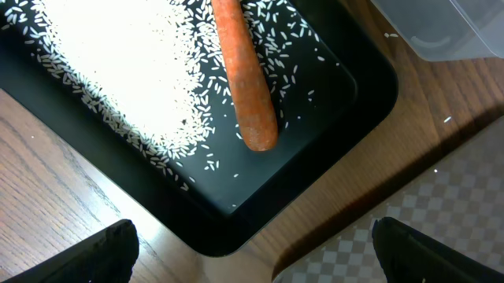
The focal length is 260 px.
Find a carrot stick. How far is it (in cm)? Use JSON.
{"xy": [250, 97], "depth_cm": 18.0}
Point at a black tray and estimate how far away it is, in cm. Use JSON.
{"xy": [214, 229], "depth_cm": 21.6}
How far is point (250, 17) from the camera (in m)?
0.19
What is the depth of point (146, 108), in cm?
19.9
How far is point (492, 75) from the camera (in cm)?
21.1
